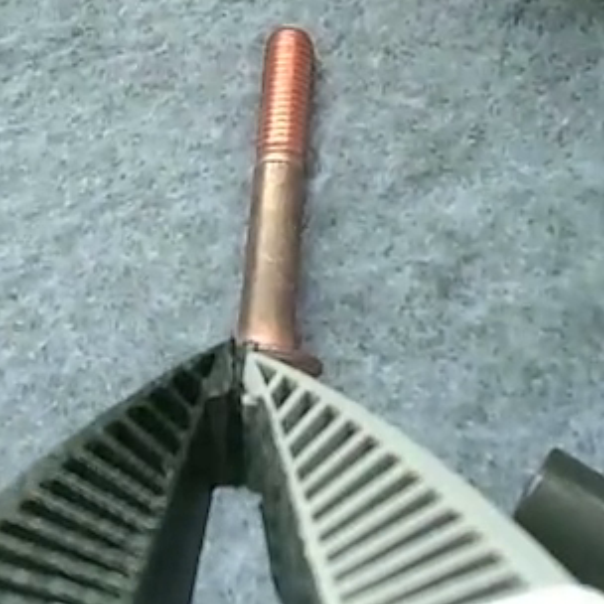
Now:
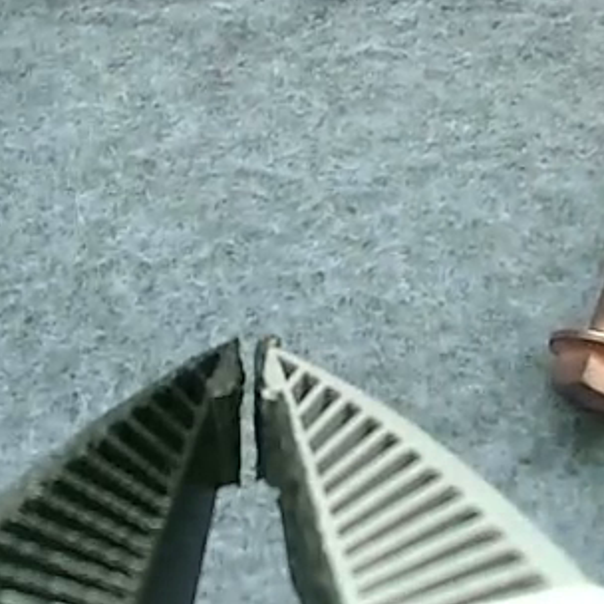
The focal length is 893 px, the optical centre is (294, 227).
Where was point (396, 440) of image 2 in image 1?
on the gripper
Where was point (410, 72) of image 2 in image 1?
[34, 143]
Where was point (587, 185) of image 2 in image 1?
[217, 201]
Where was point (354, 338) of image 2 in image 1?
[44, 422]
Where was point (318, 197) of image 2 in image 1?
out of view
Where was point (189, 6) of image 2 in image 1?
out of view
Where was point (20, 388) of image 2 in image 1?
out of view
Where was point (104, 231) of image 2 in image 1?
out of view
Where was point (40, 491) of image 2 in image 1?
on the gripper
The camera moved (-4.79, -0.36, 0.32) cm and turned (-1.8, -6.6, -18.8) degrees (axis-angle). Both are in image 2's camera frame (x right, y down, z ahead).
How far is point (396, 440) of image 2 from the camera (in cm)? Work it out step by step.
In image 1: it moves with the camera, so can't triangulate
Estimated depth ≈ 10.7 cm
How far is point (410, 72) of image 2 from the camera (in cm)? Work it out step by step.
In image 1: (34, 143)
Lens distortion: small
Corrected for the turn = (34, 143) rotated by (1.8, 6.6, 18.8) degrees = (184, 56)
Disparity in x = 184 - 410 = -226 px
Pixels from centre = 184 - 294 = -110 px
Depth = (focal length × move right - pixels from centre × move ahead) / disparity = (893 × (-4.79) - (-110) × 0.32) / (-226) = (-4277.47 - (-35.2)) / (-226) = -4242.27 / (-226) = 18.8 cm
